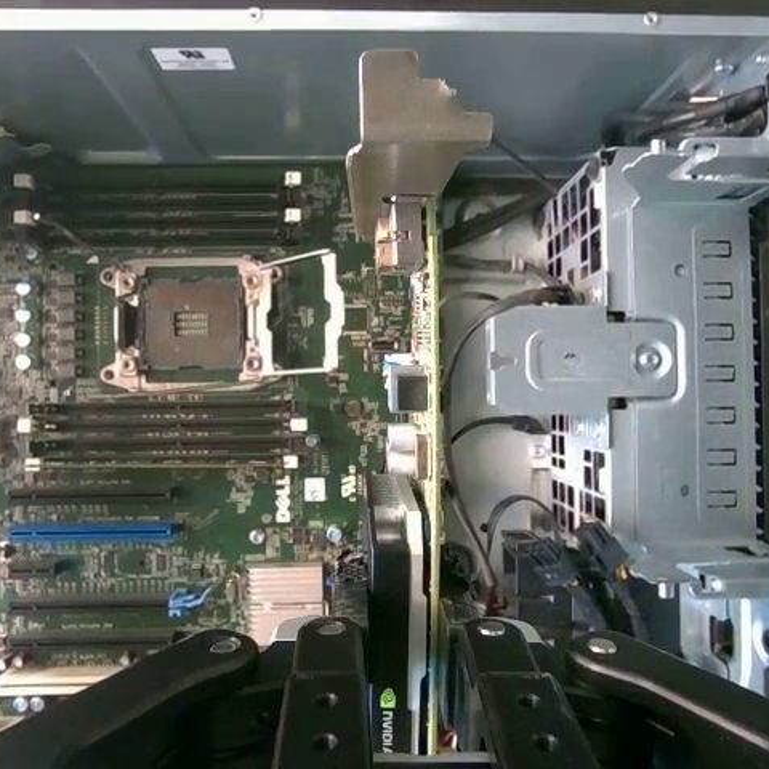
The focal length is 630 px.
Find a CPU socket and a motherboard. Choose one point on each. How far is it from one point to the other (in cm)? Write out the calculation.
CPU socket: pixel (189, 313), depth: about 35.6 cm
Motherboard: pixel (161, 391), depth: about 35.4 cm
Offset in the image plane: about 4.7 cm
Depth offset = 35.6 - 35.4 = 0.2 cm
Distance = sqrt(offset in the image plane^2 + depth offset^2) = sqrt(4.7^2 + 0.2^2) = 4.7 cm
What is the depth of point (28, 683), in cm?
34.1
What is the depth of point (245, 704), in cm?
9.3
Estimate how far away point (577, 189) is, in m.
0.32
